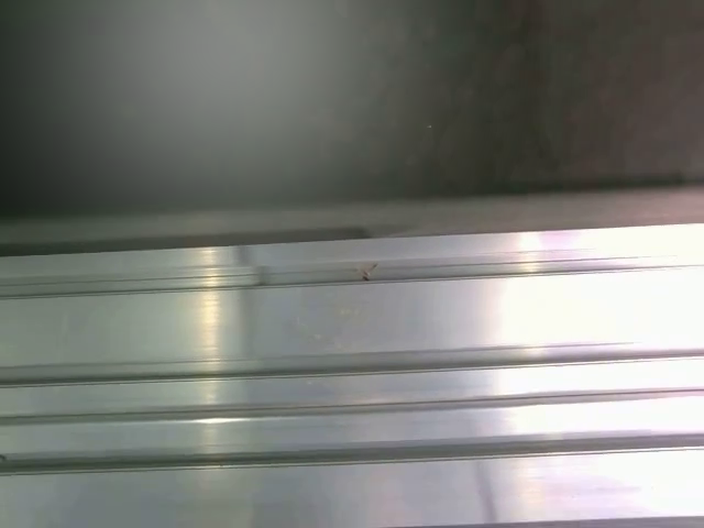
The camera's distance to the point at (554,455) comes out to 181 mm.
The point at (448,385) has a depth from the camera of 180 mm.
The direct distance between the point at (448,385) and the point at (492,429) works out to 27 mm.
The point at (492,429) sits 181 mm from the camera.
